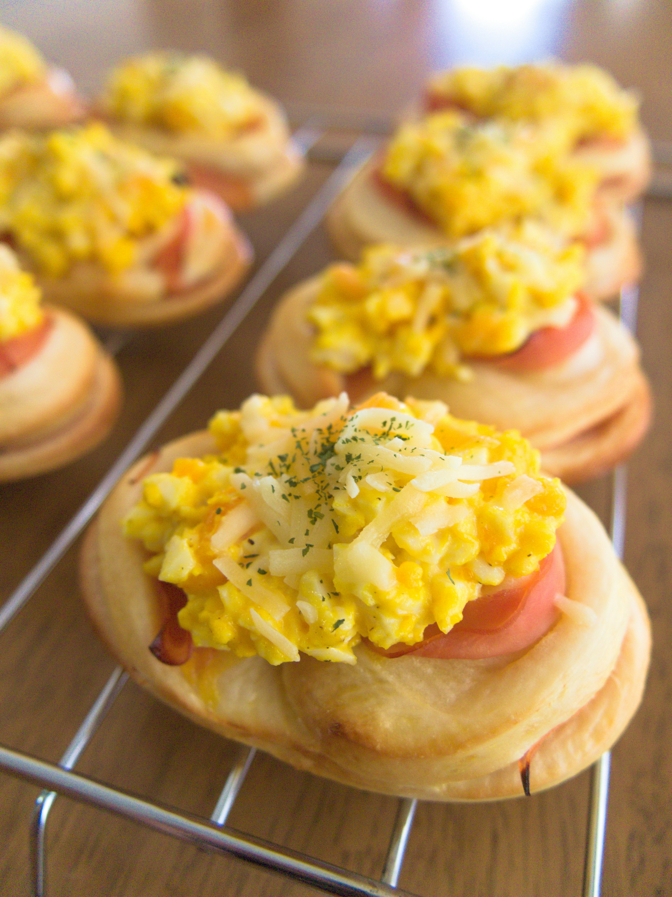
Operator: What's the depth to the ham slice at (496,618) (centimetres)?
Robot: 18.2 cm
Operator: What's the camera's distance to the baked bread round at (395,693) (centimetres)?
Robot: 18.3 cm
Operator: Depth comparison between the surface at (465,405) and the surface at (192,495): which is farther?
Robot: the surface at (465,405)
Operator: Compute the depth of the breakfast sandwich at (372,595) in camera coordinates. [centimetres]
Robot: 17.3 cm
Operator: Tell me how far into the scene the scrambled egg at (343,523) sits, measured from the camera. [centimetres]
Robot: 17.9 cm
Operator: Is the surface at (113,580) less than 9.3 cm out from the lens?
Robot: no
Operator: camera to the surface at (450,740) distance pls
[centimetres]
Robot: 18.0 cm
